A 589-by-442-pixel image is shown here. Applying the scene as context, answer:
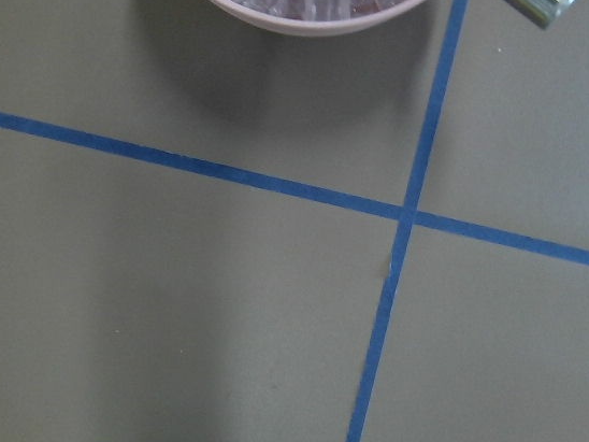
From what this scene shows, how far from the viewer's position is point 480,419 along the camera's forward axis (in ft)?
1.179

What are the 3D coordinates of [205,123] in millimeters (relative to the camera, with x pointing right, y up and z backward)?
(-61, 67, -337)

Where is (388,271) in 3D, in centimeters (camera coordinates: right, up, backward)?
(6.6, -3.5, -35.0)

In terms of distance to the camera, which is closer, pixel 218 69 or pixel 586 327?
pixel 218 69

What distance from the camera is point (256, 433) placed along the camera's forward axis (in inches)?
13.92

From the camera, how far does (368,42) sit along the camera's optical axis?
0.338m

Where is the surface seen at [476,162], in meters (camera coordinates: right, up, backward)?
(0.126, 0.040, -0.347)

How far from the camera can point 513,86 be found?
0.344m

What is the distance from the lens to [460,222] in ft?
1.146

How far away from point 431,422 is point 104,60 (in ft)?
1.111

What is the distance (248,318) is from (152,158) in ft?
0.424

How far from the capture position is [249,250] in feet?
1.131

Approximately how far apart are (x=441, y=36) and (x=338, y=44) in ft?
0.233

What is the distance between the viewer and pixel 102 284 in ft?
1.123

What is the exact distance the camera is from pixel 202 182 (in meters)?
0.340

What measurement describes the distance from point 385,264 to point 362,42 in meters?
0.153

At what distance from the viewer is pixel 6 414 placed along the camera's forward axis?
34.5cm

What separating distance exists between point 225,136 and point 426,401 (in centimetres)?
23.4

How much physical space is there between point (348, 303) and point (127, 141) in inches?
7.46
